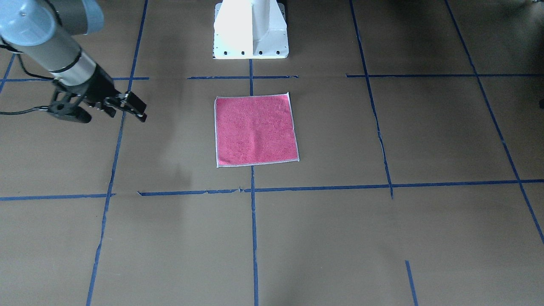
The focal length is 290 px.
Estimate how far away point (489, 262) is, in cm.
78.0
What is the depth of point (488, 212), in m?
0.840
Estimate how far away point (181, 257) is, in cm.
75.7
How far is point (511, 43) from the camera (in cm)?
112.5
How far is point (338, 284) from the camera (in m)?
0.748
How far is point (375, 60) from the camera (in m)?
1.061
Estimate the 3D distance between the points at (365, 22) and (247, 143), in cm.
68.4
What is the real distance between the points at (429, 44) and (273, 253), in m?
0.944
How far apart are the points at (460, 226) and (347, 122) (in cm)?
43.6
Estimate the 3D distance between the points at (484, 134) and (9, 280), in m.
1.396
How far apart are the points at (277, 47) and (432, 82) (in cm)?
55.5
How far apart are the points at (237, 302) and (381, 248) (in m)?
0.396
